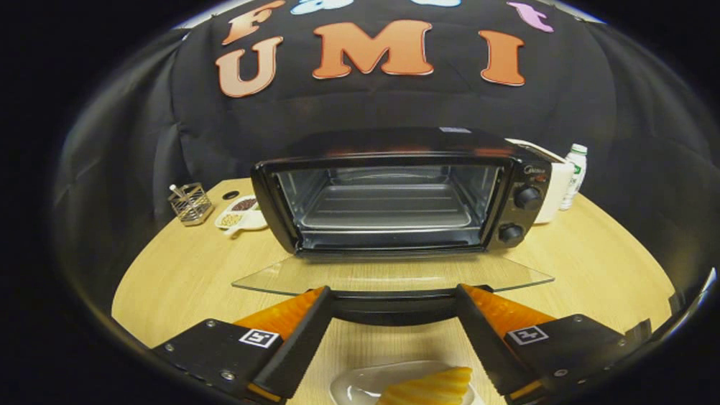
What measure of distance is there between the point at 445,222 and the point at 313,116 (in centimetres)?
65.2

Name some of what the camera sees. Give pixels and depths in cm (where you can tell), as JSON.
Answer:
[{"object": "black toaster oven", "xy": [395, 147]}, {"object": "white bottle", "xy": [580, 164], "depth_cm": 34.5}, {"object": "wooden table", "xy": [173, 280]}, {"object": "clear glass plate", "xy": [348, 391]}, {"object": "wire basket", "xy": [190, 202]}]

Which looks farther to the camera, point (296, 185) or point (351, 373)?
point (296, 185)

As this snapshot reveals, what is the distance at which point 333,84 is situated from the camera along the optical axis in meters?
0.69

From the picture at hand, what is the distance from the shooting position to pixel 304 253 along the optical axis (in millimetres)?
350

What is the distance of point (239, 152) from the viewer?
87.1 cm

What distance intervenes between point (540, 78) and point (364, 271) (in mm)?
933

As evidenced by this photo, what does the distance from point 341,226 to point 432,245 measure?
0.438ft

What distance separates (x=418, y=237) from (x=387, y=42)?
2.292 feet

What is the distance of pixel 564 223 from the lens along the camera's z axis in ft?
1.16

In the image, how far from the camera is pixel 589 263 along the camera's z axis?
243mm

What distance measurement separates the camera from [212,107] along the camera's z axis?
759 millimetres

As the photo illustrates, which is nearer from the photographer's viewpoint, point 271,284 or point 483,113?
point 271,284

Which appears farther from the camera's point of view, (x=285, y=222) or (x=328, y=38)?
(x=328, y=38)

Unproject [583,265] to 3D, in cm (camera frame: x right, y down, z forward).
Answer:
(36.7, 11.9, 24.4)

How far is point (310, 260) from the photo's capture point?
37.3 centimetres

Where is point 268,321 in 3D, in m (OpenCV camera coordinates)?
(-0.050, 0.069, 0.102)

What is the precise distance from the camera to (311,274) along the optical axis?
343mm
